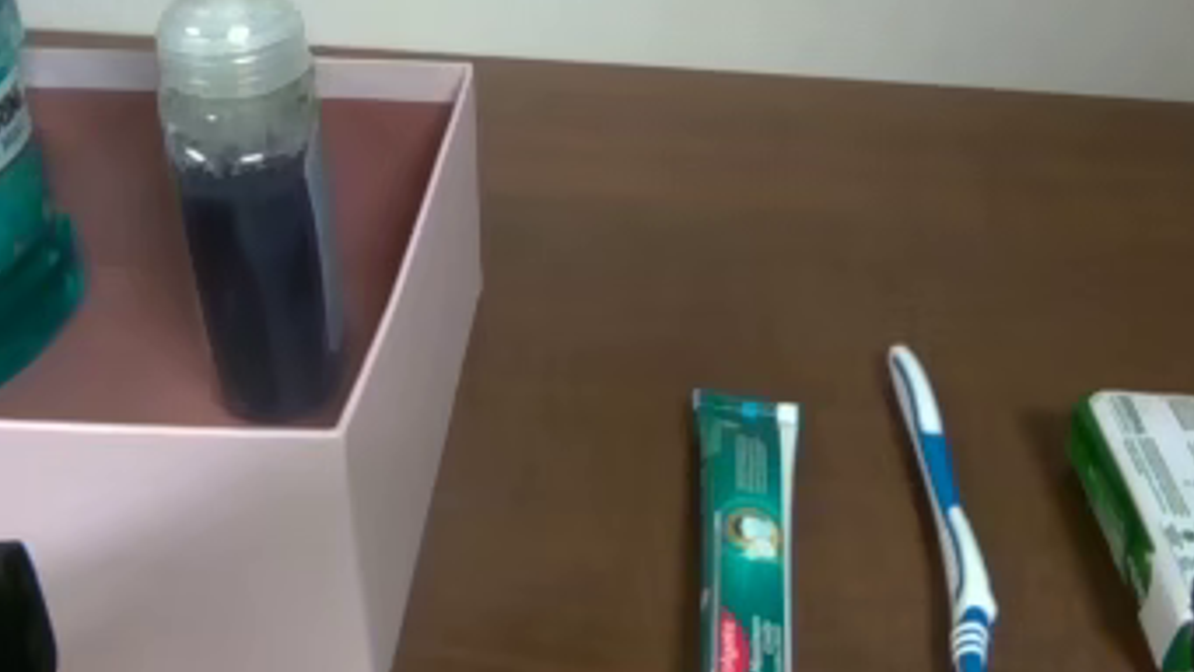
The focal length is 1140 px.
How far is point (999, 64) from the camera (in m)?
0.61
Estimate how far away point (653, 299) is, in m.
0.44
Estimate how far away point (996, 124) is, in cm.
57.7
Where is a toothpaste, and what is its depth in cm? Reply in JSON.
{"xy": [747, 432], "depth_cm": 35.3}
